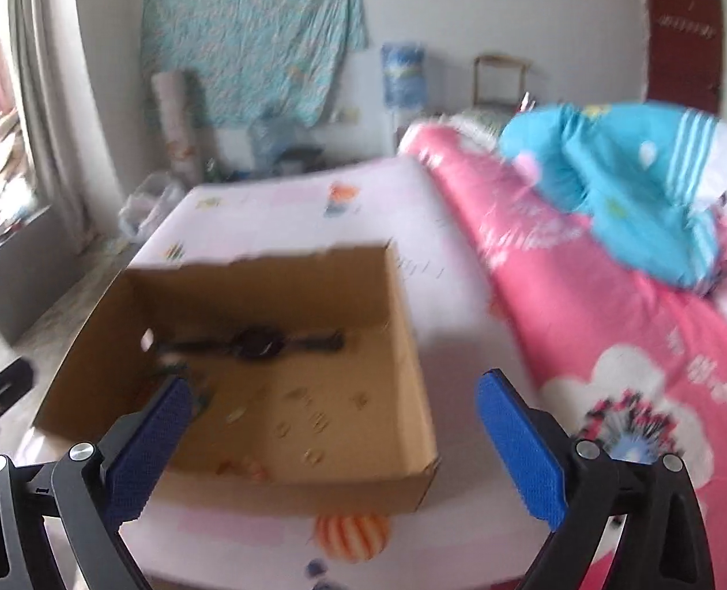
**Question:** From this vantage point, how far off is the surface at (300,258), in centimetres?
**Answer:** 32.8 cm

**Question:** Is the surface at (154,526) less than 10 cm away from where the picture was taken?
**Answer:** no

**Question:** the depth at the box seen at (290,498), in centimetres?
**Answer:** 19.8 cm

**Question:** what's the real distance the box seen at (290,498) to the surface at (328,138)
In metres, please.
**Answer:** 2.084 m

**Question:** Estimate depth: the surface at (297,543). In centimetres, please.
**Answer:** 22.2 cm

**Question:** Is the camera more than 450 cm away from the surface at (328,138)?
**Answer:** no

